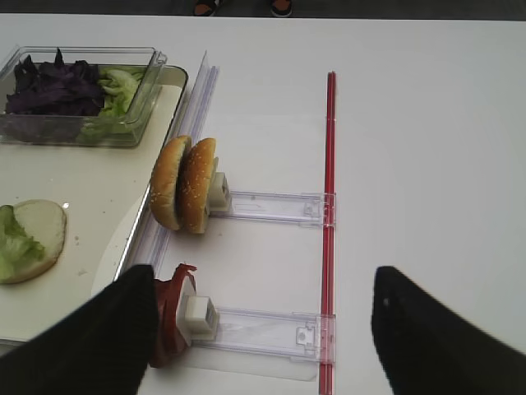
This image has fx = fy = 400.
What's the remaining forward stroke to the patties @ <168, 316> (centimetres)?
13.8 centimetres
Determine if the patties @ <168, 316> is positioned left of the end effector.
yes
